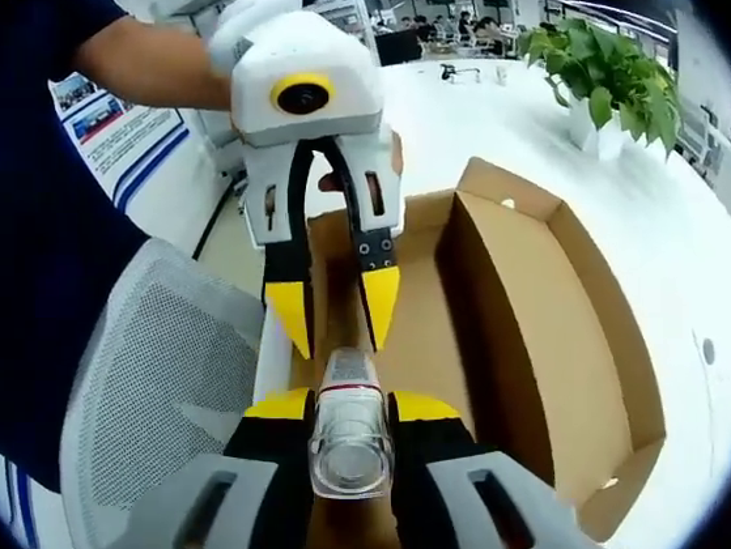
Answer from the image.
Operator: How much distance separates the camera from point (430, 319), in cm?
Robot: 27.0 cm.
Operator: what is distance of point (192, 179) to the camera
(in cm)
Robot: Depth: 163.0 cm.
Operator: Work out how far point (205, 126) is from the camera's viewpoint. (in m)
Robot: Somewhere near 1.606 m.
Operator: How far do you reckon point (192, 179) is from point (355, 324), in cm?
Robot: Around 197.5 cm.
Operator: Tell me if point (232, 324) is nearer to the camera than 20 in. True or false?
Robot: True
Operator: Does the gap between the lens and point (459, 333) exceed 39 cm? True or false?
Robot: False
